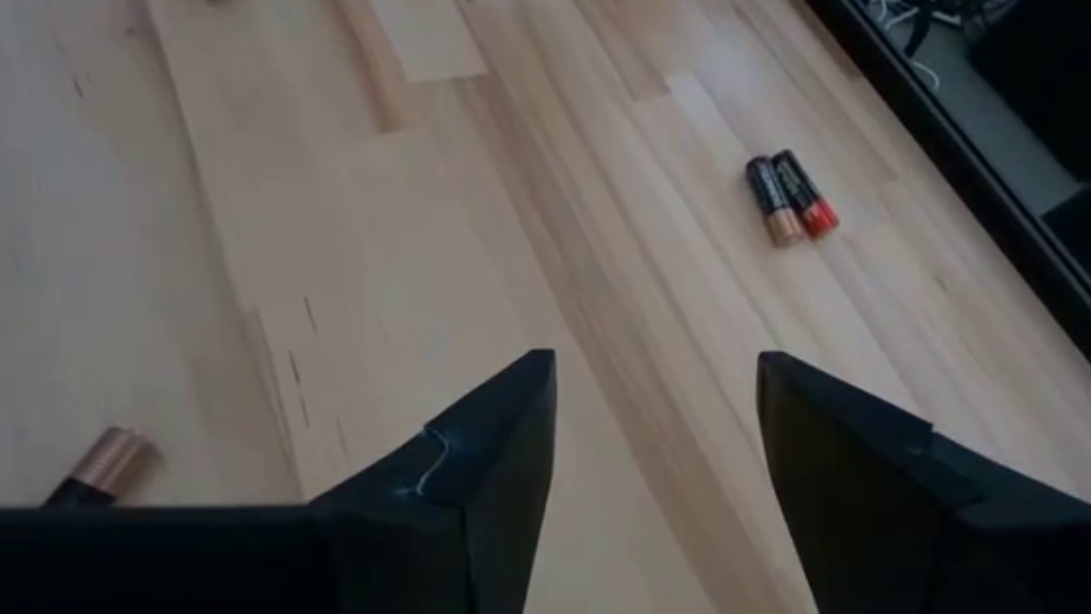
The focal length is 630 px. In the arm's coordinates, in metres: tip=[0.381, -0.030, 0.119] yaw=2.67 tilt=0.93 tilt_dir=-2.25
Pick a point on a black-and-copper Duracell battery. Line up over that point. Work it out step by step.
Black-and-copper Duracell battery: pixel (763, 177)
Spot straight below the gripper: (520, 509)
Error right in the image ≈ 0.112 m
Error up in the image ≈ 0.165 m
Image right, in the arm's axes = (cos(yaw), sin(yaw)) = (cos(2.67), sin(2.67)) = (-0.891, 0.454)
Image up, in the arm's axes = (-sin(yaw), cos(yaw)) = (-0.454, -0.891)
Move = error right × image right + error up × image up = 0.112 × (-0.891, 0.454) + 0.165 × (-0.454, -0.891) = (-0.175, -0.096) m
Target = tip + move = (0.381, -0.030) + (-0.175, -0.096) = (0.206, -0.126) m
Distance to move = √((-0.175)² + (-0.096)²) = 0.200 m
Lined up already (within 0.02 m)? 0.200 ≥ 0.02, so no
